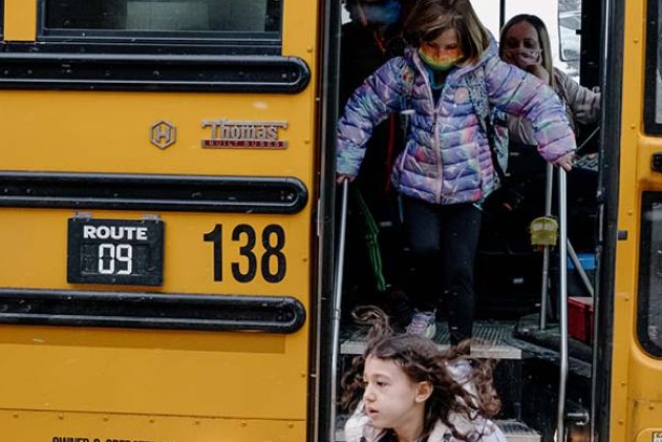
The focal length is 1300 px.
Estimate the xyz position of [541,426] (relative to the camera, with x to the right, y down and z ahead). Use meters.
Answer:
(0.63, 0.61, 3.80)

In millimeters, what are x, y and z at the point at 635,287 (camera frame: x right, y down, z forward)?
(789, 170, 3313)

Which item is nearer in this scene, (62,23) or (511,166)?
(62,23)

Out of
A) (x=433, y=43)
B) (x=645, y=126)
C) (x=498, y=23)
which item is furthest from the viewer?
(x=498, y=23)

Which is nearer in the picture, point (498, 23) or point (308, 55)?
point (308, 55)

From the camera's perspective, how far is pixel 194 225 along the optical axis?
11.3 feet

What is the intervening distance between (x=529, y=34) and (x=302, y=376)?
6.06ft

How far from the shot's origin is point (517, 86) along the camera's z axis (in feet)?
13.0

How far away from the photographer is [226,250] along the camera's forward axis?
135 inches

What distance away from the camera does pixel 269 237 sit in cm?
341

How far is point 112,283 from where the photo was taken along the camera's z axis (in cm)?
346

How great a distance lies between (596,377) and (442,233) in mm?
931

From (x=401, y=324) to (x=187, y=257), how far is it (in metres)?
1.04

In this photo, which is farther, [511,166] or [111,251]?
[511,166]

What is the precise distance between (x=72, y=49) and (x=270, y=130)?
56 cm

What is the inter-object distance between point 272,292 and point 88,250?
0.50m

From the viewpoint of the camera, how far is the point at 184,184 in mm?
3421

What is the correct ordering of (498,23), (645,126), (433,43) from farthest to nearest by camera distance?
(498,23), (433,43), (645,126)

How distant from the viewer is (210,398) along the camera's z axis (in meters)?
3.44

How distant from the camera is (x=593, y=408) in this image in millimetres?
3297

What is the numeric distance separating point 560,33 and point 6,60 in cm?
227

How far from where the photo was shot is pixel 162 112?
11.3 feet

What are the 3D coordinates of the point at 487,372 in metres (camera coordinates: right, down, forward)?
(0.36, 0.35, 3.00)
